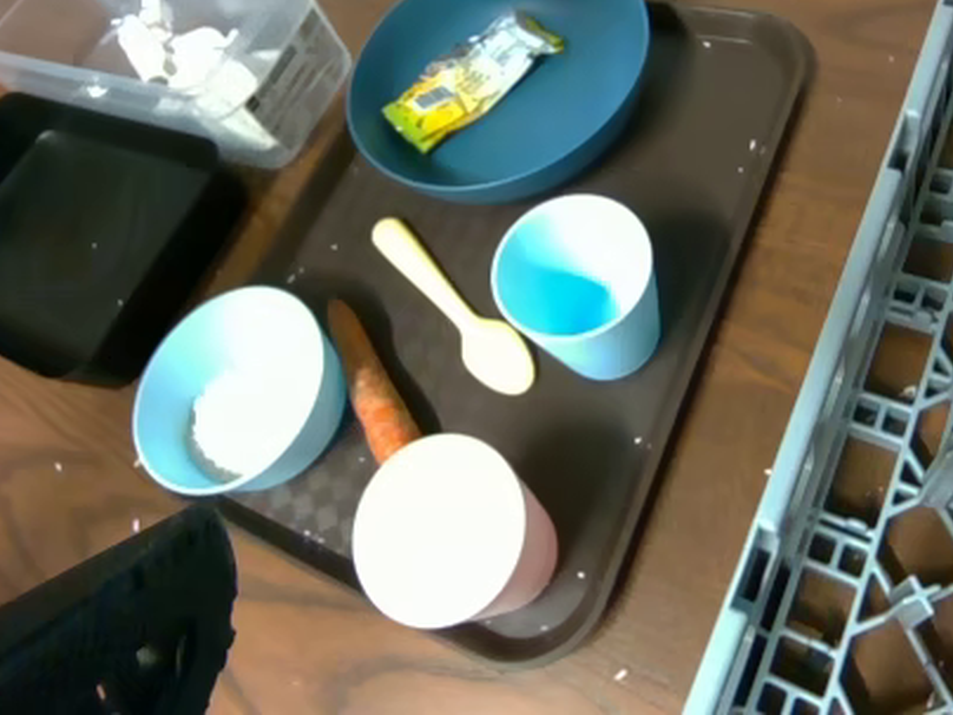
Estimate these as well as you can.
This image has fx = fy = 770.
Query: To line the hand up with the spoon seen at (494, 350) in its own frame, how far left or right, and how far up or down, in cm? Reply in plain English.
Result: In the gripper's own frame, pointing the fingers straight at the spoon seen at (494, 350) calls for a shift of 5.9 centimeters to the left and 14.2 centimeters down.
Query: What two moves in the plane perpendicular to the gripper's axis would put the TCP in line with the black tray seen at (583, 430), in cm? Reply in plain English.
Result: To center the black tray seen at (583, 430) on the tool axis, the gripper moves 0.7 centimeters to the left and 16.7 centimeters down.
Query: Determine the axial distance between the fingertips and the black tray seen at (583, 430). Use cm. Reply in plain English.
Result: In the pointing direction, the distance still to close between the jaws and the black tray seen at (583, 430) is 26.6 centimeters.
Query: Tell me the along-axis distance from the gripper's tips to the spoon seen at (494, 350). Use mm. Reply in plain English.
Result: The forward distance from the fingertips along the tool axis to the spoon seen at (494, 350) is 308 millimeters.
